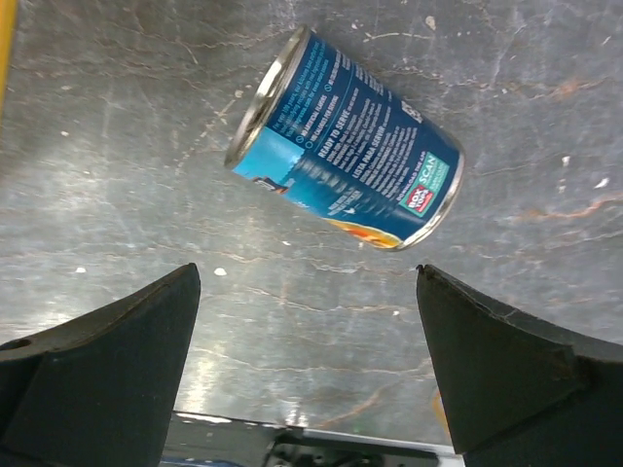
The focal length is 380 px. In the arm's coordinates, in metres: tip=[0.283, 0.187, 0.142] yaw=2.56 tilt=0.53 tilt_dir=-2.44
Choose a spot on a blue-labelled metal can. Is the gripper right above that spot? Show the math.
Blue-labelled metal can: at (345, 136)
Where the gripper would land: (276, 189)
Gap right in the picture ~ 0.026 m
Gap up in the picture ~ 0.047 m
Picture right, in the arm's axes = (cos(yaw), sin(yaw)) = (cos(2.56), sin(2.56)) = (-0.836, 0.549)
Picture up, in the arm's axes = (-sin(yaw), cos(yaw)) = (-0.549, -0.836)
Move = gap right * picture right + gap up * picture up = 0.026 * (-0.836, 0.549) + 0.047 * (-0.549, -0.836) = (-0.048, -0.025) m
Target = tip + move = (0.283, 0.187) + (-0.048, -0.025) = (0.235, 0.162) m
Distance to move = sqrt((-0.048)**2 + (-0.025)**2) = 0.054 m
Lined up (within 0.02 m)? 0.054 >= 0.02, so no
